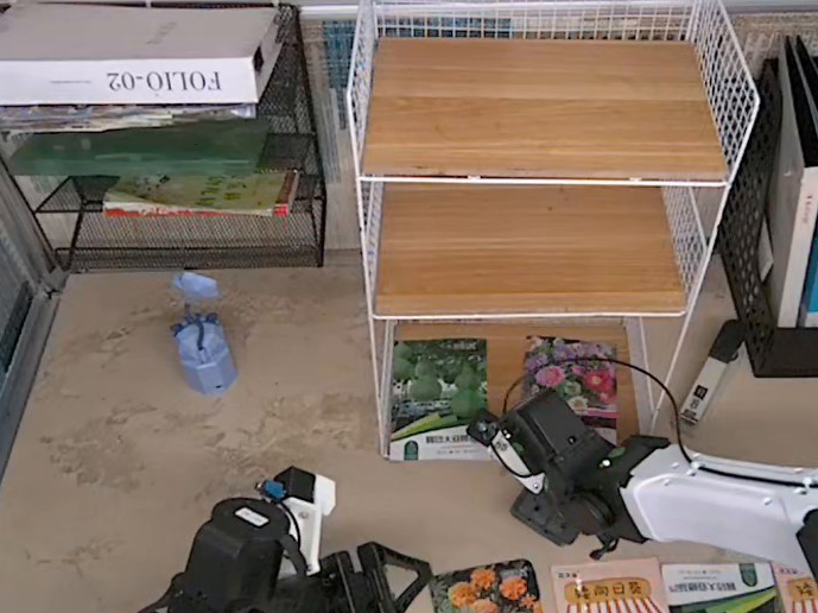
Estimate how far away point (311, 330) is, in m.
1.159
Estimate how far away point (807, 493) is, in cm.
56.1
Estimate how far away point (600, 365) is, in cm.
110.0
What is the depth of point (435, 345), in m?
1.114
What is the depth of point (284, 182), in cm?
106.3
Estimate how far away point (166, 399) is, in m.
1.085
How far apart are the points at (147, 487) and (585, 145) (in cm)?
62.0
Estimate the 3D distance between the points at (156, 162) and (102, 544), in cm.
41.3
